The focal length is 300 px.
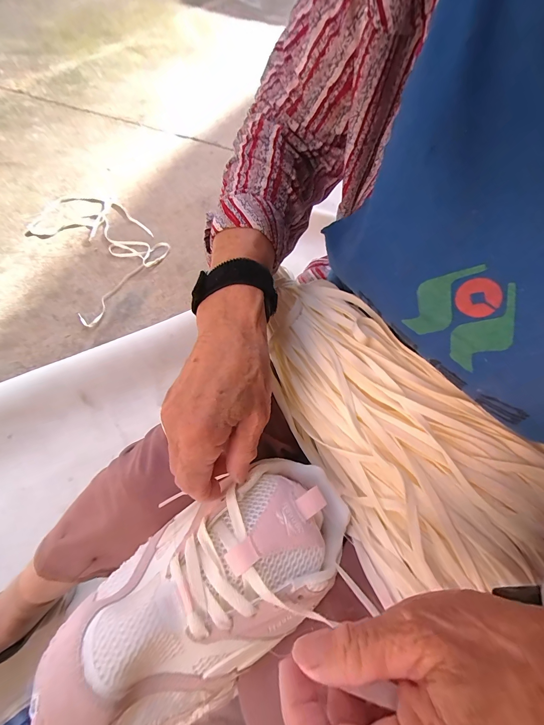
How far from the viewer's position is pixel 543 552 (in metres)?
0.210

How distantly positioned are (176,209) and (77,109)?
114.8 cm

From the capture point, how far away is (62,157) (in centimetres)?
129.1

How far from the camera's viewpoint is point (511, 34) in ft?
0.403

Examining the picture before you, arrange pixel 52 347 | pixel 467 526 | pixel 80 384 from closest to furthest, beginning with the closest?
pixel 467 526 < pixel 80 384 < pixel 52 347

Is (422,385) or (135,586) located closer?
(135,586)

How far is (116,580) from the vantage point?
224 mm

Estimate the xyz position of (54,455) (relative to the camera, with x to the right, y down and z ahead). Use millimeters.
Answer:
(-438, 188, 612)

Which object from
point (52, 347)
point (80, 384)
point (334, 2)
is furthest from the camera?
point (52, 347)

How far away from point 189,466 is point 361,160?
25.6 centimetres

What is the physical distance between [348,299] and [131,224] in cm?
98.5

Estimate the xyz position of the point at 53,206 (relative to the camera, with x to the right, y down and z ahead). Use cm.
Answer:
(-76.0, -54.1, 105.7)

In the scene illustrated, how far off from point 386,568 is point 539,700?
0.139 meters

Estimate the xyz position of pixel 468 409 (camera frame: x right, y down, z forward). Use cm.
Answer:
(15.8, 3.7, 24.5)

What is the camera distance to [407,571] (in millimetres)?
225

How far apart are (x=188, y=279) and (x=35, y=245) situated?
54.0 cm

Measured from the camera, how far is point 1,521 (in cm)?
54.6

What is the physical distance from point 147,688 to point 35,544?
1.595 feet

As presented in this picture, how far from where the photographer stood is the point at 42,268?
35.42 inches

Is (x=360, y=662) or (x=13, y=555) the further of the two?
(x=13, y=555)

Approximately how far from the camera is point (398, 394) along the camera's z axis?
0.837 feet

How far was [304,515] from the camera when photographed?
0.222 m

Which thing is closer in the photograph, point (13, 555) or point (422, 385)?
point (422, 385)
